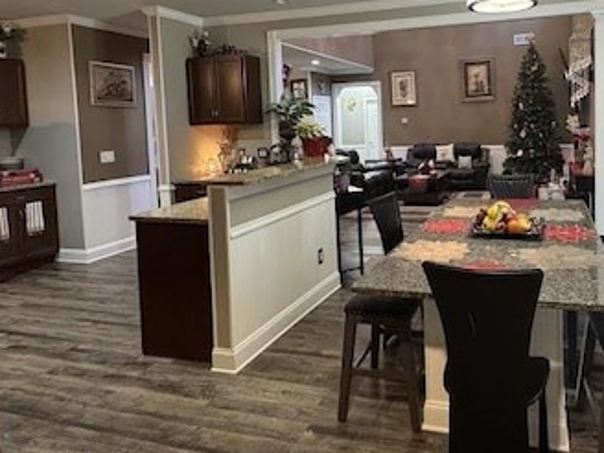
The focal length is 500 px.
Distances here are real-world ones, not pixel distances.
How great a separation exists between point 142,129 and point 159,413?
173 inches

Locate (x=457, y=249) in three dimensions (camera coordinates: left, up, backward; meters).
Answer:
(-0.74, -0.11, -2.30)

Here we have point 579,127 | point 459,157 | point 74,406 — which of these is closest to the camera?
point 74,406

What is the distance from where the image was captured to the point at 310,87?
1052 cm

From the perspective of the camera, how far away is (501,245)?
90.5 inches

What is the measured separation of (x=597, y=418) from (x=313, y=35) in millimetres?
4353

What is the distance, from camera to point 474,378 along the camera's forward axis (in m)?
1.68

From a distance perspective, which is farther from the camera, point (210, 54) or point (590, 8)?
point (210, 54)

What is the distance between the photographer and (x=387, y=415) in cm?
252

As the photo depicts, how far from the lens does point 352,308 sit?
8.15 ft

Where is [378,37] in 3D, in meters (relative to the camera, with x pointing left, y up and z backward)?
(-1.58, 3.90, -9.86)

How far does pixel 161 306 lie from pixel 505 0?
273 cm

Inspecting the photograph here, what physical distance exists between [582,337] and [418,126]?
25.4ft

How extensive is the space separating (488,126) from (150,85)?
6.05 meters

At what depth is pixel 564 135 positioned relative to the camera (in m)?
8.04

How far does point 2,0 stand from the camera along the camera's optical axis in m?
4.88

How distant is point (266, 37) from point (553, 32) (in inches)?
227

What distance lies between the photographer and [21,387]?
327cm

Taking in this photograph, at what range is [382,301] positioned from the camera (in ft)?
8.21

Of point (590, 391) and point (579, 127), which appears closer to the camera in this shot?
point (590, 391)

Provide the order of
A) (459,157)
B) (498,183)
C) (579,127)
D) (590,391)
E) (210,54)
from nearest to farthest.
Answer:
(590,391) < (498,183) < (210,54) < (579,127) < (459,157)

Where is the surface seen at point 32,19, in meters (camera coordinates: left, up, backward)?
(2.69, 2.17, -5.58)

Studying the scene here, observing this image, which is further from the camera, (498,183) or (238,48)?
(238,48)
